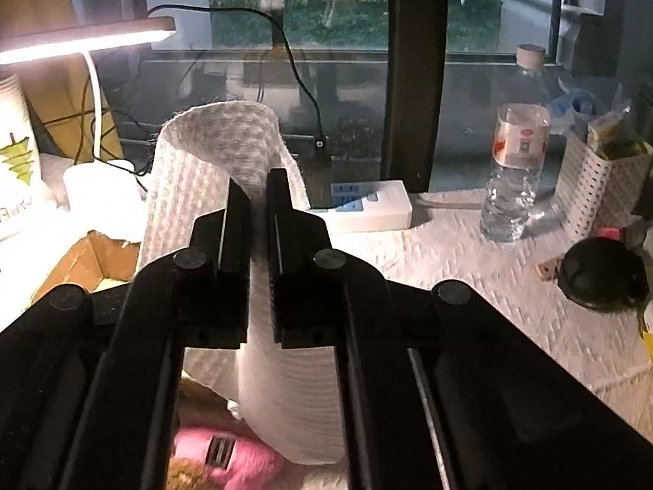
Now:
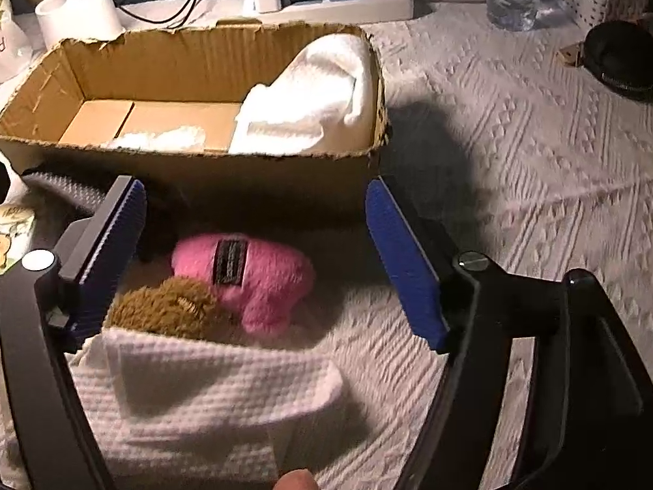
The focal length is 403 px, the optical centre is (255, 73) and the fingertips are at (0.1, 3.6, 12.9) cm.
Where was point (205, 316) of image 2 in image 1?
[198, 486]
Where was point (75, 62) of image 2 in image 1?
[99, 248]
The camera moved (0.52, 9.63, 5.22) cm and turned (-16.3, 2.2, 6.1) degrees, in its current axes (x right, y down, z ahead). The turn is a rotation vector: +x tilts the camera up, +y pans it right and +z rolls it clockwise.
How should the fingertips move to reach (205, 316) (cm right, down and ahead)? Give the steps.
Match in image 1: (198, 486)
Lens distortion: too large to triangulate
Depth ≈ 15.8 cm
Right of the camera ≈ -2.3 cm
Down from the camera ≈ 11.1 cm
Offset = (right, down, depth) − fingertips = (-2.3, 11.1, 15.8) − (0.1, 3.6, 12.9) = (-2.4, 7.5, 2.9) cm
Would closing now pinch that exact spot? no
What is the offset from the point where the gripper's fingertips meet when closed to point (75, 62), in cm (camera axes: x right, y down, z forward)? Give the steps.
Match in image 1: (99, 248)
Lens distortion: too large to triangulate
Depth ≈ 33.6 cm
Right of the camera ≈ -16.2 cm
Down from the camera ≈ -1.0 cm
Offset = (right, down, depth) − fingertips = (-16.2, -1.0, 33.6) − (0.1, 3.6, 12.9) = (-16.3, -4.6, 20.7) cm
Would closing now pinch that exact spot? no
